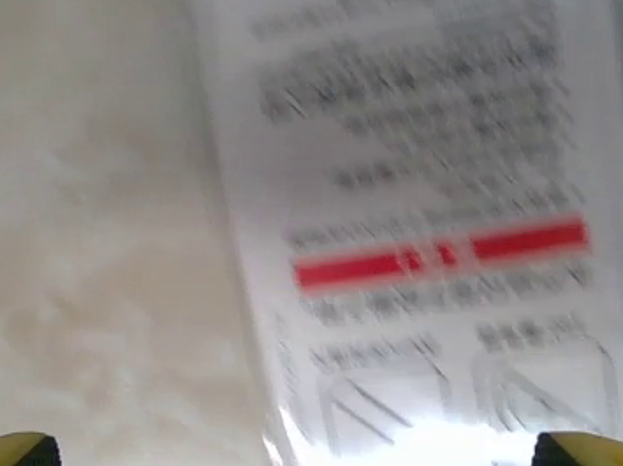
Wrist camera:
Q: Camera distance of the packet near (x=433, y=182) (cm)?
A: 13.9 cm
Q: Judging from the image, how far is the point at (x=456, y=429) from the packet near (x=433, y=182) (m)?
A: 0.052 m
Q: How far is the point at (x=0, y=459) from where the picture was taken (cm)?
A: 8.1 cm
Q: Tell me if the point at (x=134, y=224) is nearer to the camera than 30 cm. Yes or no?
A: Yes
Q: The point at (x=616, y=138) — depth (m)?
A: 0.132 m
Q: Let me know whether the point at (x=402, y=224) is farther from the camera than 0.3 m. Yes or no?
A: No
